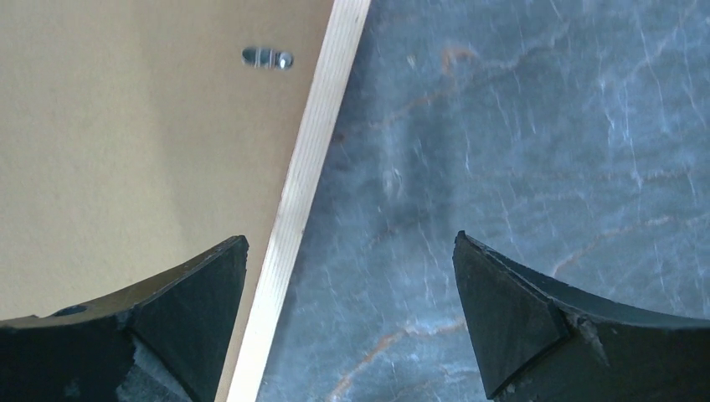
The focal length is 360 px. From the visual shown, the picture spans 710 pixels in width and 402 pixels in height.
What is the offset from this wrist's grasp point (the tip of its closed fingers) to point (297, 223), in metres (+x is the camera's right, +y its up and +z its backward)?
(-0.028, 0.005, -0.046)

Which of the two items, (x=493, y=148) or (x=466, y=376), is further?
(x=466, y=376)

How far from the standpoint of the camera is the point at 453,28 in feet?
0.59

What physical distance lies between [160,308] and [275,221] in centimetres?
11.4

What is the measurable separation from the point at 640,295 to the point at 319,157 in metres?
0.20

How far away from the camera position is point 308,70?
18.1 centimetres

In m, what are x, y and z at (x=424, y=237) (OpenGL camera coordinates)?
(0.040, -0.019, -0.201)

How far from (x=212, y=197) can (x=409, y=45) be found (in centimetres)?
12.8

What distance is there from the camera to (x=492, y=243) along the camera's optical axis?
0.20 meters

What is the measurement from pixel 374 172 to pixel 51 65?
0.556 ft

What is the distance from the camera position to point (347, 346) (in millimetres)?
214

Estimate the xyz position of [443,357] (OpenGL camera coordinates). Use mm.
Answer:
(54, -93, -217)

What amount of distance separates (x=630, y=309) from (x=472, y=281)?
5.4cm

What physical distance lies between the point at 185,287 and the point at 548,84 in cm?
19.0

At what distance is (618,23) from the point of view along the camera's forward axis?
18.0 cm

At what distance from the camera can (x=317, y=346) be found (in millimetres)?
213

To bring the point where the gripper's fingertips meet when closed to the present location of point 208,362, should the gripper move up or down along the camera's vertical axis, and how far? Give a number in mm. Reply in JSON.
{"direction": "down", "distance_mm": 32}

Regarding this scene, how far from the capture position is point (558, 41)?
0.593 ft

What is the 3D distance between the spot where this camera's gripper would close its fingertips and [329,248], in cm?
5.3

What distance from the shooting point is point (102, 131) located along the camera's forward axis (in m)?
0.18

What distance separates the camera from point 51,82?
17.9cm

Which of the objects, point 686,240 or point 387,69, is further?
point 686,240

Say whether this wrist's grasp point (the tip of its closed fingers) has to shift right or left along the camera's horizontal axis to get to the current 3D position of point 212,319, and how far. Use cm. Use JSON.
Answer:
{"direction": "left", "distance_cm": 4.2}

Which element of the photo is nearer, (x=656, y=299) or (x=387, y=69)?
(x=387, y=69)

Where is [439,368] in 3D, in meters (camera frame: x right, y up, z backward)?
(0.052, -0.100, -0.218)
